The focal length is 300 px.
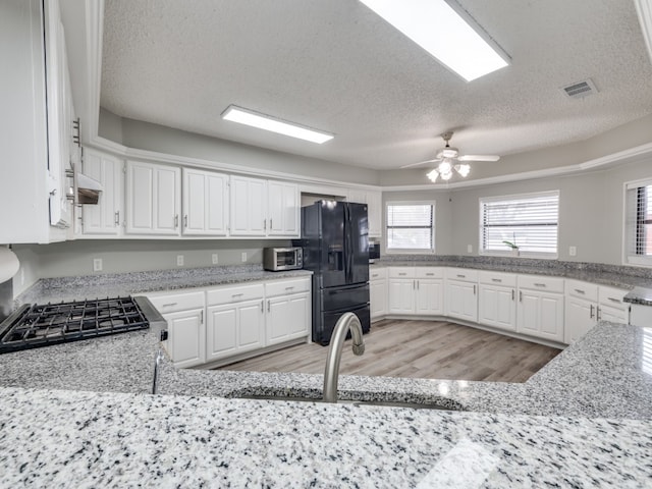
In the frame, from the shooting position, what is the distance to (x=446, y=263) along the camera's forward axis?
4898 mm

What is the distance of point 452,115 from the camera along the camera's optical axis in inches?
116

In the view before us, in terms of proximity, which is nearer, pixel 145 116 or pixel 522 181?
pixel 145 116

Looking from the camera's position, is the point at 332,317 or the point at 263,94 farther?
the point at 332,317

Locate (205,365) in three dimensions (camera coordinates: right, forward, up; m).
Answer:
(-1.25, 3.12, -1.25)

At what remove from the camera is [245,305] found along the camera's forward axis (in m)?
3.29

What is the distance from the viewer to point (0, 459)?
337mm

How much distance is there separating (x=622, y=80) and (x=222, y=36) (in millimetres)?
2939

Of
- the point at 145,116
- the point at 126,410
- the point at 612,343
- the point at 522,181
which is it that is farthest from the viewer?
the point at 522,181

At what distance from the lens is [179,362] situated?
9.41 ft

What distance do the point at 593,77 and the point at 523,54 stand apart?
76 centimetres

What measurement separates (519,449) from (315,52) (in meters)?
2.23

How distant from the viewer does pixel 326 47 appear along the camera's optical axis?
6.31 ft

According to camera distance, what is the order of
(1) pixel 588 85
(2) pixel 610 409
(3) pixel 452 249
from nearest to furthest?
(2) pixel 610 409
(1) pixel 588 85
(3) pixel 452 249

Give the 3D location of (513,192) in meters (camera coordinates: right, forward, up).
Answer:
(2.82, 4.51, 0.79)

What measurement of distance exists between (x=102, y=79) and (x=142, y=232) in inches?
52.8

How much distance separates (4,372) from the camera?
1.02 metres

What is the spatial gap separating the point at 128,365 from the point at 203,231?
7.91 feet

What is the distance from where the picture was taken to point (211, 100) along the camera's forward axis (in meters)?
2.62

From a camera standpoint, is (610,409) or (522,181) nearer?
(610,409)

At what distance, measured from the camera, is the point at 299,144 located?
3834 millimetres

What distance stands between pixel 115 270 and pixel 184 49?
2223 millimetres

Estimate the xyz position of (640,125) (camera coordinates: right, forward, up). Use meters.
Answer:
(3.22, 3.08, 1.22)
